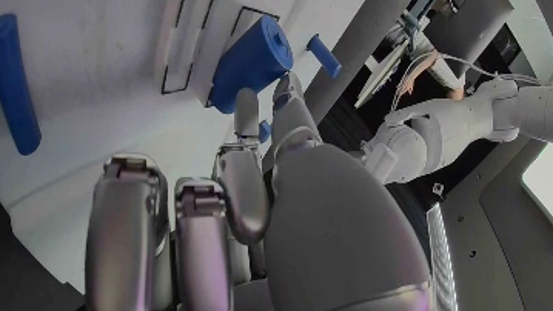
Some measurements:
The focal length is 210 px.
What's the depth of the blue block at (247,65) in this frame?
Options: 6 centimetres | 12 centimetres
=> 12 centimetres
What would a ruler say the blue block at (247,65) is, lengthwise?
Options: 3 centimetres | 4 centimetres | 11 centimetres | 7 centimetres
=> 7 centimetres
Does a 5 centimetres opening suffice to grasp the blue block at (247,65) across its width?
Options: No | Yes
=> Yes
